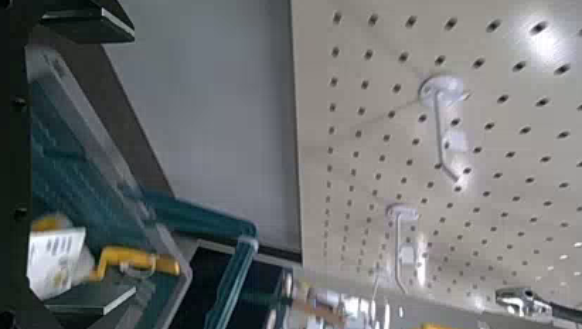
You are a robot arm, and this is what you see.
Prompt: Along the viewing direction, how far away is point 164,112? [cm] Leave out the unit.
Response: 42.9

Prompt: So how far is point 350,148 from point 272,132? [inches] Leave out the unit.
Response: 4.3

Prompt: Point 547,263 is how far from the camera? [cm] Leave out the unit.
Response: 38.4

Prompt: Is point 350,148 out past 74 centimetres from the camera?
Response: nope

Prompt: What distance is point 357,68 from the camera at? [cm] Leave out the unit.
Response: 27.9

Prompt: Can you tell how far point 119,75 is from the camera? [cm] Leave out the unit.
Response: 40.4

